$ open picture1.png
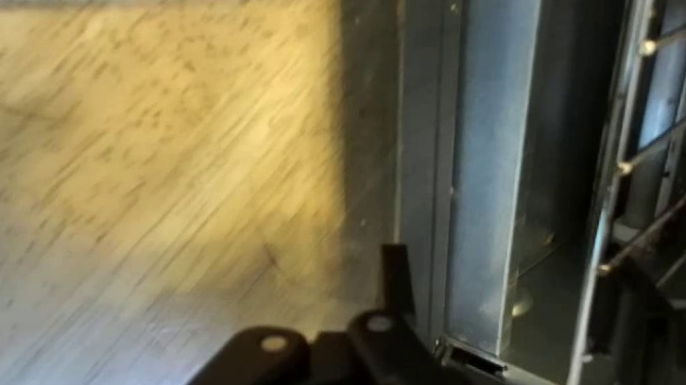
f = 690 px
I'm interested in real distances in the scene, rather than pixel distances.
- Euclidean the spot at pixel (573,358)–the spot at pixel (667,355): 0.103 meters
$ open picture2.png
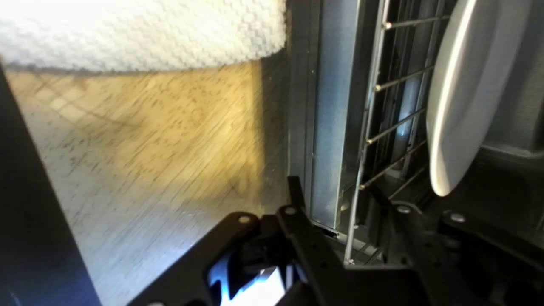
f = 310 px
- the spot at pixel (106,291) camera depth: 0.160 meters
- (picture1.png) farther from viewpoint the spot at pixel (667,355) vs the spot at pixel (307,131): the spot at pixel (307,131)
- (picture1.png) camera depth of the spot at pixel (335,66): 0.200 meters
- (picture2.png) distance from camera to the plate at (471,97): 0.206 meters
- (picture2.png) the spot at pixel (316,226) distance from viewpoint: 0.249 meters
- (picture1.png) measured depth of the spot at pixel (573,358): 0.225 meters
